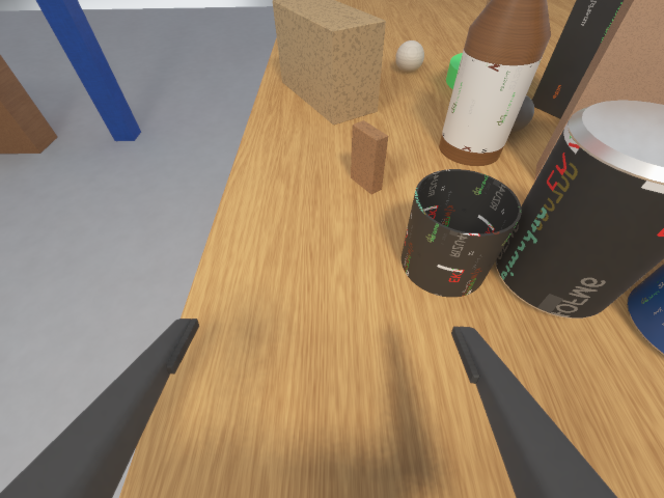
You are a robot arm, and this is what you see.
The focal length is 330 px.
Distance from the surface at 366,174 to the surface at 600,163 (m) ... 0.169
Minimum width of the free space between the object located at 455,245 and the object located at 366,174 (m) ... 0.061
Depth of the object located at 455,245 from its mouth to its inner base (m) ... 0.053
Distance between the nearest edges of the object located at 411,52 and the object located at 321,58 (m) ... 0.091
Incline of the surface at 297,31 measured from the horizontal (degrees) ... 90
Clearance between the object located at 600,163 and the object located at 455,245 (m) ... 0.006
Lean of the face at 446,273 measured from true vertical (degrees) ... 0
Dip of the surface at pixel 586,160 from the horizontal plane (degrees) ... 90
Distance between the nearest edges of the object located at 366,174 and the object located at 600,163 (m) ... 0.109
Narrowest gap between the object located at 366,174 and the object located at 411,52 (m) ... 0.244
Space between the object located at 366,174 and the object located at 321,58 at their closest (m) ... 0.098
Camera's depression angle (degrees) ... 49
